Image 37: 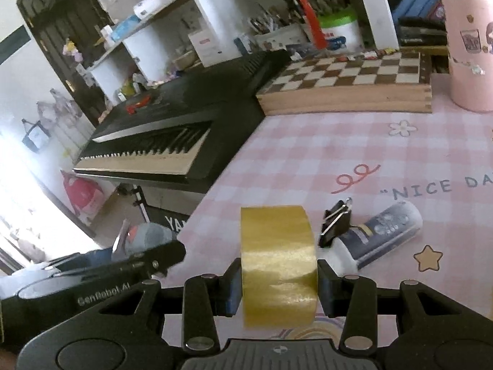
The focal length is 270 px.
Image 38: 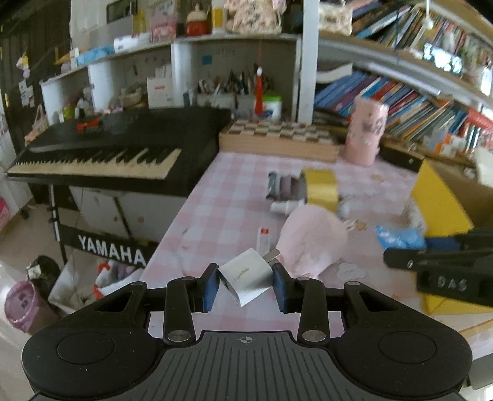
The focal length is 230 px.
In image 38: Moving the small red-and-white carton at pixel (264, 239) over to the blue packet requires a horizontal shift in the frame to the right.
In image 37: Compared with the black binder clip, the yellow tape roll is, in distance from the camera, closer.
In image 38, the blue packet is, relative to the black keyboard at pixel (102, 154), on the right.
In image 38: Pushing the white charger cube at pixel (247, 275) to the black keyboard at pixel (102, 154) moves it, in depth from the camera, farther
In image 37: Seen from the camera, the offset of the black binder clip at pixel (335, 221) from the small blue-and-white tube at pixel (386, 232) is 0.03 meters left, 0.01 meters up and 0.05 meters forward.
